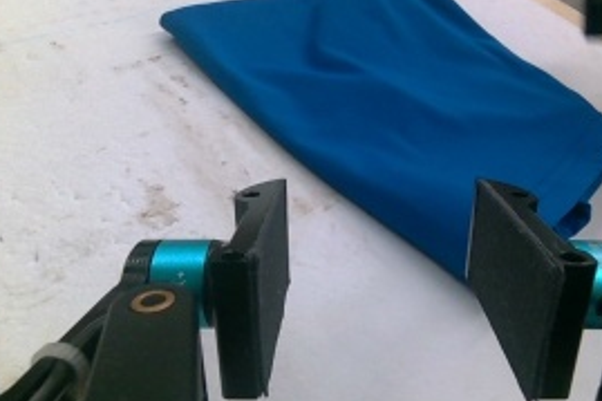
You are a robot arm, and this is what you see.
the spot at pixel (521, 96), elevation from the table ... 1.5 cm
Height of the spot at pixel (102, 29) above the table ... 0.0 cm
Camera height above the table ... 15.2 cm
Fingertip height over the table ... 7.2 cm
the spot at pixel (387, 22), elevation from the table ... 2.0 cm
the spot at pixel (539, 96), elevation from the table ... 1.8 cm
